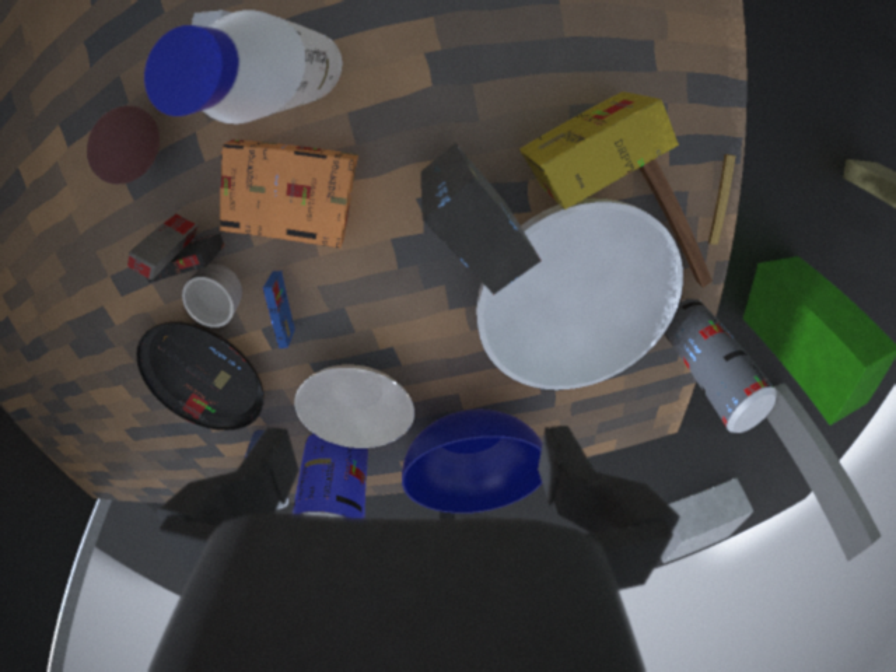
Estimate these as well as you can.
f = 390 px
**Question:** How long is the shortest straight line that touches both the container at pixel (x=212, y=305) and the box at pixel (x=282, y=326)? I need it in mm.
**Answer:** 31

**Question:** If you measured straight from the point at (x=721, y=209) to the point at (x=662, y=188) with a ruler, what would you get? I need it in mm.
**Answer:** 78

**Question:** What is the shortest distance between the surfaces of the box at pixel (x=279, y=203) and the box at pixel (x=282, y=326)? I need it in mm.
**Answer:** 36

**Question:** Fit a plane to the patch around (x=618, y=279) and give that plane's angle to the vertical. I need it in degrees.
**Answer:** 70

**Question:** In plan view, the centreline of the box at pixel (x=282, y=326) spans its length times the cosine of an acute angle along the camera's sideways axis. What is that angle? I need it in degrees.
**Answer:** 88

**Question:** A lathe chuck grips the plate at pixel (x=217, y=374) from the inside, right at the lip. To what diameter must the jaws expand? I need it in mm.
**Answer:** 147

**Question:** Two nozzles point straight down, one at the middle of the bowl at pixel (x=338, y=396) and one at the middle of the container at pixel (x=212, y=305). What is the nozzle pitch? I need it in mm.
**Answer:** 163

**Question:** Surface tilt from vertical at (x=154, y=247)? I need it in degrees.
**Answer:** 0

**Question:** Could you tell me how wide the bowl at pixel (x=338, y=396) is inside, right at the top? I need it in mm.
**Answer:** 109

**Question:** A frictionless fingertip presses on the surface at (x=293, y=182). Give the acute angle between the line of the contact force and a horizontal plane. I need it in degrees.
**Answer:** 90

